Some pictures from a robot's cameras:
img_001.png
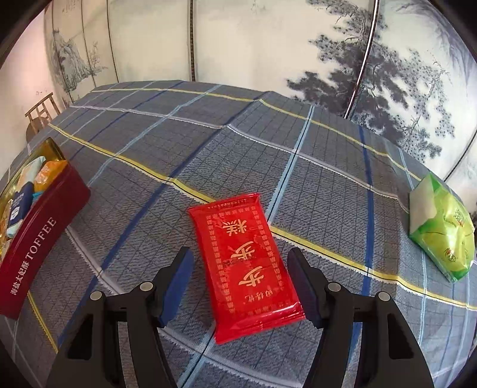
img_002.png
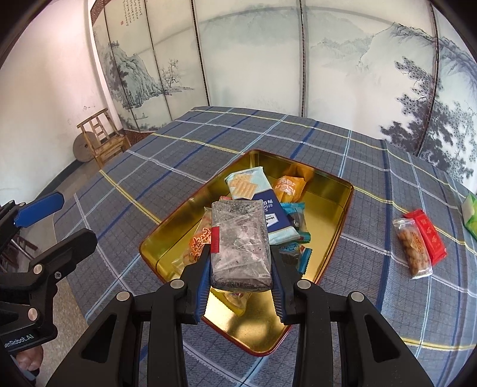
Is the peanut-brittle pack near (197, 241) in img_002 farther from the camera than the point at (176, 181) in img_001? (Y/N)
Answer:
Y.
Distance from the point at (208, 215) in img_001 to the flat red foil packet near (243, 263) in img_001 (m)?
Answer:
0.046 m.
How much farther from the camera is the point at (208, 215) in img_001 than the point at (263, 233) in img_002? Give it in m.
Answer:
0.031 m.
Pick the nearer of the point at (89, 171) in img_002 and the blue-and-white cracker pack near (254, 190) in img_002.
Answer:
The blue-and-white cracker pack near (254, 190) in img_002.
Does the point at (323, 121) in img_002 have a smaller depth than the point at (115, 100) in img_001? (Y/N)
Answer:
N.
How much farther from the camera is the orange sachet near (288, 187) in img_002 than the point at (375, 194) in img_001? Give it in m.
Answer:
0.066 m.
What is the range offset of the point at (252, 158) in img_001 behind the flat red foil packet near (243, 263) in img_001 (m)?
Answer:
0.080 m.
